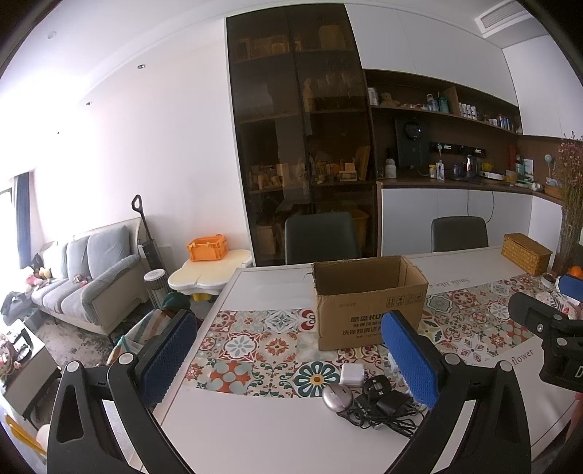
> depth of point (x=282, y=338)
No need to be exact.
51 cm
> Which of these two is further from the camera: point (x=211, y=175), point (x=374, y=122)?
point (x=211, y=175)
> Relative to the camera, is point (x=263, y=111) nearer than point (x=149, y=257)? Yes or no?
yes
